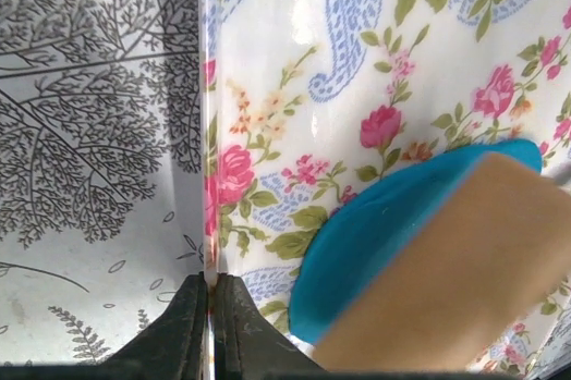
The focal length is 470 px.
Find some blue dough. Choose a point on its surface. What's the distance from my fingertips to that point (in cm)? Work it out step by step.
Where the fingertips would meet: pixel (216, 287), depth ≈ 14.9 cm
Blue dough: pixel (373, 228), depth ≈ 16.3 cm
Forward = object depth - fingertip depth = 16.3 - 14.9 = 1.4 cm
Right of the fingertips ≈ 5.4 cm
Down from the fingertips ≈ -1.9 cm
Distance = √(forward² + right² + down²) = √(1.4² + 5.4² + (-1.9)²) = 5.9 cm
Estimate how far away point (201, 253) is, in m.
0.149
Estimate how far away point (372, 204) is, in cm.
16.2
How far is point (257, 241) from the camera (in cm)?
15.3
